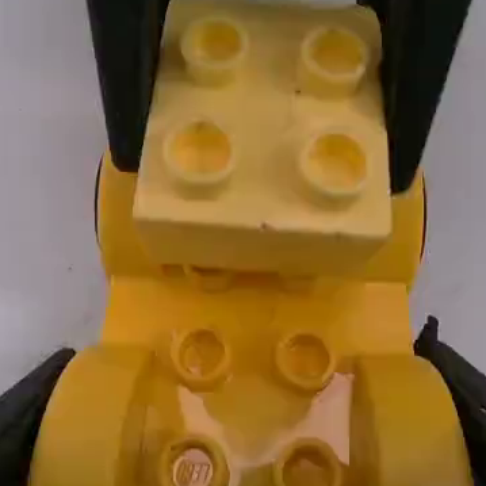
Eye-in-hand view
Can you tell me the distance from the gripper's fingers to the yellow block at column 264, row 171, in millimeters? No need to be exact. Leave out the unit.
Answer:
45
